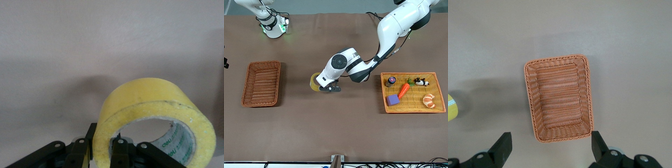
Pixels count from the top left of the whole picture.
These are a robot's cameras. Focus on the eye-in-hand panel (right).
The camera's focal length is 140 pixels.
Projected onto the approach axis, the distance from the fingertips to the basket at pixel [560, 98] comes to sixteen inches.
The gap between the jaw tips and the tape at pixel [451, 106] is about seventeen inches.
